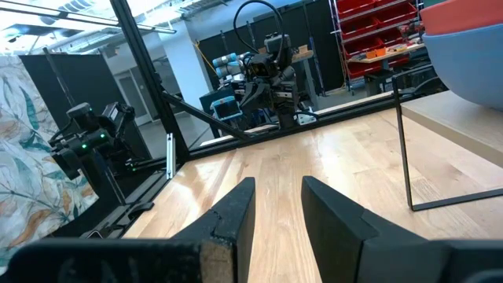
Forward distance along the gripper's pointing direction, fingertips to the blue bowl at (471, 54) in centimetres? Use a full sentence.
=> Along where the gripper points, the separation between its tips and the blue bowl at (471, 54) is 8.3 centimeters.
I need to point straight at the blue bowl at (471, 54). How much left/right, how much up/down in centimetres? Use a full sentence.
=> You point straight at the blue bowl at (471, 54) after moving 13.6 centimeters right and 5.2 centimeters up.
